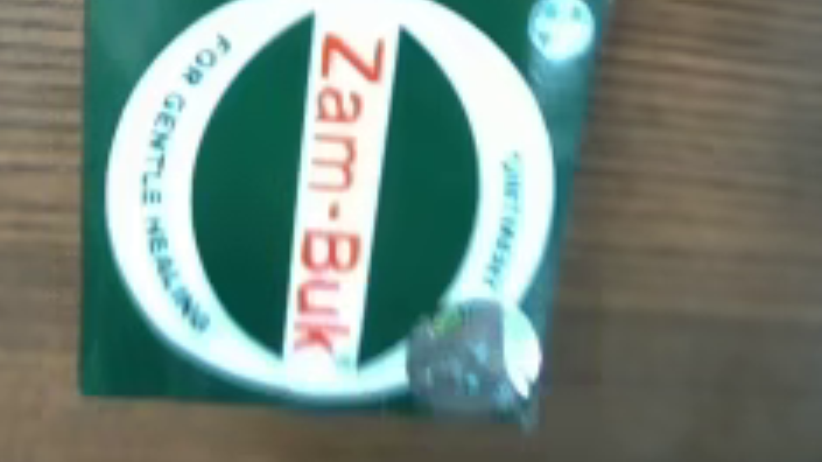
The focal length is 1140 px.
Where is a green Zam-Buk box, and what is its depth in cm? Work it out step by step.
Position in the image: (334, 82)
Endpoints: (86, 146), (572, 173)
Size in the image = sqrt((572 - 86)**2 + (173 - 146)**2) = 487 px
Physical size ~ 6.2 cm
Distance from the camera = focal length * physical size / size in the image = 1140 * 6.2 / 487 = 14.5 cm
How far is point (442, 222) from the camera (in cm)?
14.9
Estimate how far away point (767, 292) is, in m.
0.184
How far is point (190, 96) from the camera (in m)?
0.138
